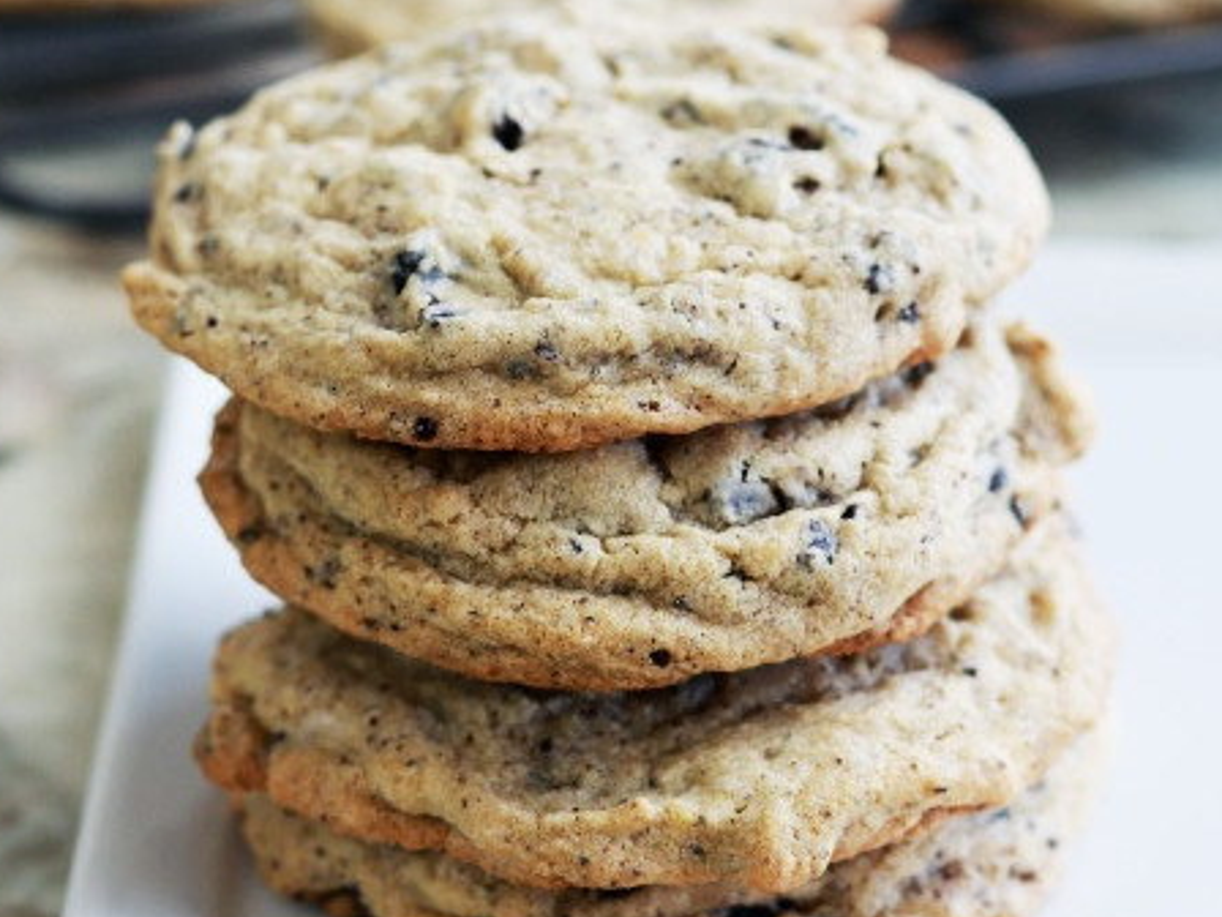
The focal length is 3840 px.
length the cookie near (582, 230) please I'd put the cookie near (582, 230) at 2.9 in.
Tell me the distance between the camera and the bottom cookie in stack near (683, 811). 11.9 in, roughly.
